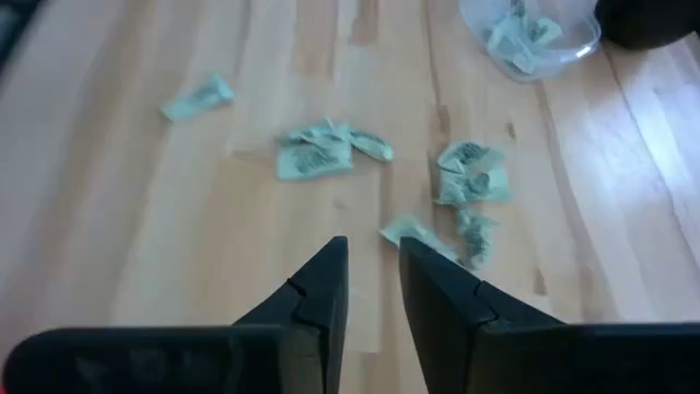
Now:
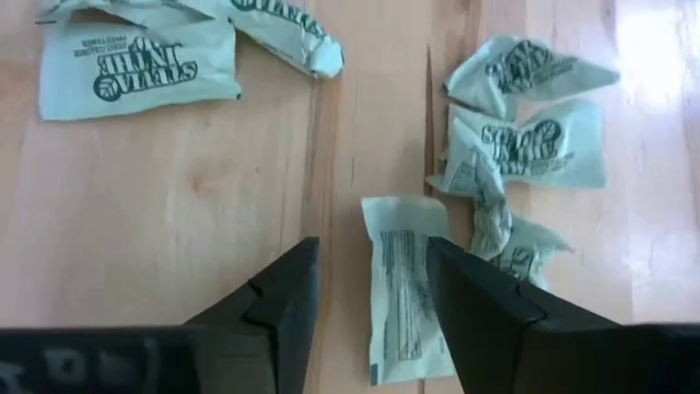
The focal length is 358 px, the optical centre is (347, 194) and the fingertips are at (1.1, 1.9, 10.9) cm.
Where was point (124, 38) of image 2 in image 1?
[309, 148]
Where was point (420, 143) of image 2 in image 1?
[428, 186]
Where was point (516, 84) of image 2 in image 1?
[468, 160]
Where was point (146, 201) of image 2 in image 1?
[318, 211]
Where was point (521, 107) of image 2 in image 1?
[471, 169]
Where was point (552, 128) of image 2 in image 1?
[485, 177]
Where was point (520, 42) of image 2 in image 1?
[467, 143]
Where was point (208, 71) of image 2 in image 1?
[341, 159]
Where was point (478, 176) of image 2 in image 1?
[453, 195]
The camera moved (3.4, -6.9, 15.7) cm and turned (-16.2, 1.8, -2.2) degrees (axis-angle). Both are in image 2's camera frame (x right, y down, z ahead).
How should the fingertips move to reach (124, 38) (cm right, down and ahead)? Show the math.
Same point in image 1: (309, 148)
Lens distortion: small
Corrected for the turn = (309, 148) rotated by (16.2, -1.8, 2.2) degrees = (298, 36)
Shift in x = 298 - 124 = 174 px
Pixels from centre = 298 - 347 = -49 px
Depth = (focal length × move right - pixels from centre × move ahead) / shift = (358 × 3.4 - (-49) × 15.7) / 174 = (1217.2 - (-769.3)) / 174 = 1986.5 / 174 = 11.4 cm
Right of the camera = (x - centre x) × depth / focal length = (124 - 347) × 11.4 / 358 = -7.1 cm
Down from the camera = (y - centre y) × depth / focal length = (38 - 194) × 11.4 / 358 = -5.0 cm
Offset = (right, down, depth) - fingertips = (-7.1, -5.0, 11.4) - (1.1, 1.9, 10.9) = (-8.2, -6.9, 0.5) cm
Between the fingers? no
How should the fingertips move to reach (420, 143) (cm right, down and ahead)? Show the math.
Same point in image 1: (428, 186)
Lens distortion: small
Corrected for the turn = (428, 186) rotated by (16.2, -1.8, 2.2) degrees = (422, 85)
Shift in y = 85 - 143 = -58 px
Pixels from centre = 85 - 194 = -109 px
Depth = (focal length × move down - pixels from centre × move ahead) / shift = (358 × (-6.9) - (-109) × 15.7) / (-58) = (-2470.2 - (-1711.3)) / (-58) = -758.9 / (-58) = 13.1 cm
Right of the camera = (x - centre x) × depth / focal length = (420 - 347) × 13.1 / 358 = 2.7 cm
Down from the camera = (y - centre y) × depth / focal length = (143 - 194) × 13.1 / 358 = -1.9 cm
Offset = (right, down, depth) - fingertips = (2.7, -1.9, 13.1) - (1.1, 1.9, 10.9) = (1.6, -3.8, 2.2) cm
Between the fingers? no
